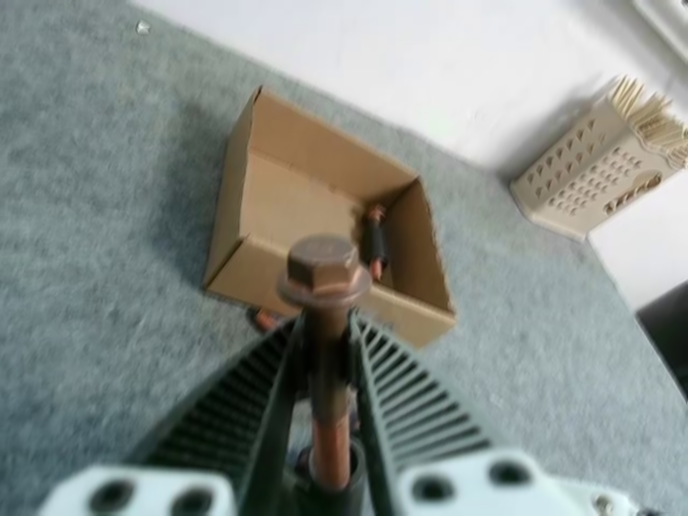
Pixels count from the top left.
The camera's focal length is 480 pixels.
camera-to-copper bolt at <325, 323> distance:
12 cm.
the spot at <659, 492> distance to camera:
43 cm.
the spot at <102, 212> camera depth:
27 cm.
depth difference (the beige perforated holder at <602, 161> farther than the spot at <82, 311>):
34 cm.
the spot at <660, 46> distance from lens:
55 cm.
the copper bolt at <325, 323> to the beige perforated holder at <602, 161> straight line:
57 cm.
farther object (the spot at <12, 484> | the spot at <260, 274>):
The spot at <260, 274>.
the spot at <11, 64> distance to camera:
29 cm.
